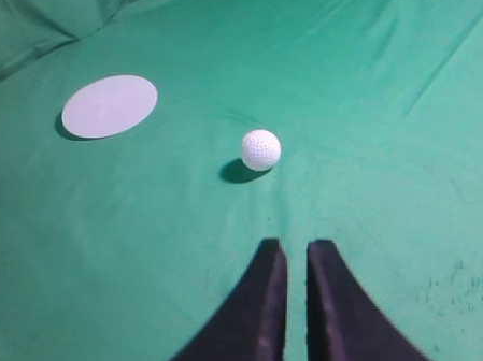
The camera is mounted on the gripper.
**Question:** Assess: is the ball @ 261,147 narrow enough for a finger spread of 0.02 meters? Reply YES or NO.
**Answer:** NO

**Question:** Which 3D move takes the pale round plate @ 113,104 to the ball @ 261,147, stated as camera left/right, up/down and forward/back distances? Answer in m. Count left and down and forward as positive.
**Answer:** (-0.203, +0.046, -0.185)

